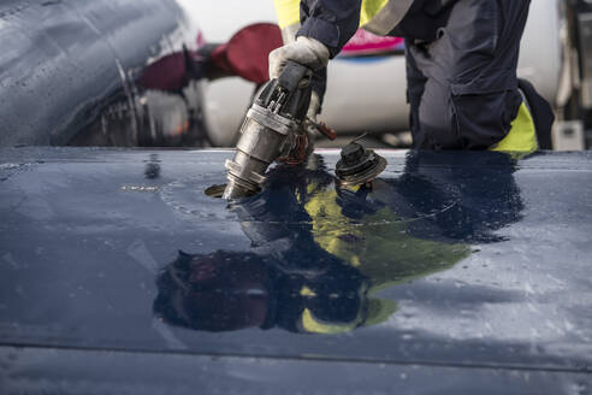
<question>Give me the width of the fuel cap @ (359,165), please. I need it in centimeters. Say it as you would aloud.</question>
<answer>nine centimetres</answer>
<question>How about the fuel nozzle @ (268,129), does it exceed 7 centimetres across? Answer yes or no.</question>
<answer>yes</answer>
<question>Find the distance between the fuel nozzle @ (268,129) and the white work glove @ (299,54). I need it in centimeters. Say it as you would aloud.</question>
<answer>sixteen centimetres</answer>
